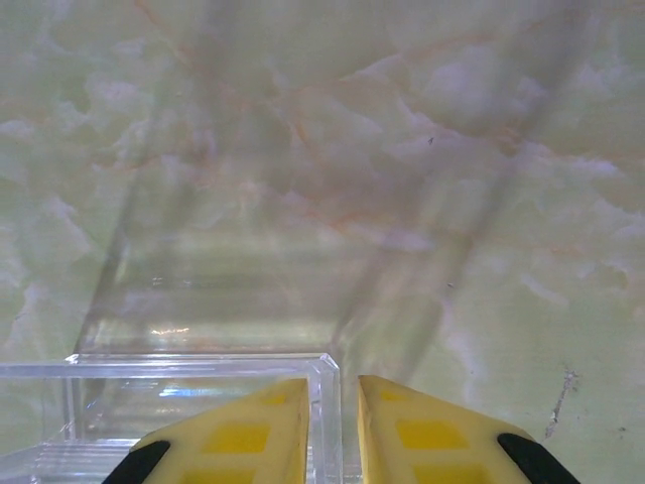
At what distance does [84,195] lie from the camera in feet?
0.48

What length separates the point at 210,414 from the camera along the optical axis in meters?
0.07

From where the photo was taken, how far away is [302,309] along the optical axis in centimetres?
14.4

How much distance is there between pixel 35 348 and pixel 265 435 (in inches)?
5.25

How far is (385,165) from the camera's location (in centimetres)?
13.9

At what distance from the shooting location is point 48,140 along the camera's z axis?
14.6 centimetres

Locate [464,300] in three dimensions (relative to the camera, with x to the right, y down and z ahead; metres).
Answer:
(0.050, 0.021, 0.140)

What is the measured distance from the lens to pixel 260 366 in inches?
5.75

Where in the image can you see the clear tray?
(202, 403)

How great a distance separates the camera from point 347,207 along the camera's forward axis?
0.14 m

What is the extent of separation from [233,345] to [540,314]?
11.2 cm

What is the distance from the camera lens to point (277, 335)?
0.14 m

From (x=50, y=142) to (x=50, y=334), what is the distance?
74mm

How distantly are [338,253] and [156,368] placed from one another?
3.22 inches

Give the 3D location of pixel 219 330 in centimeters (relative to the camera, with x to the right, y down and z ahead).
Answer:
(-4.0, 3.3, 14.6)
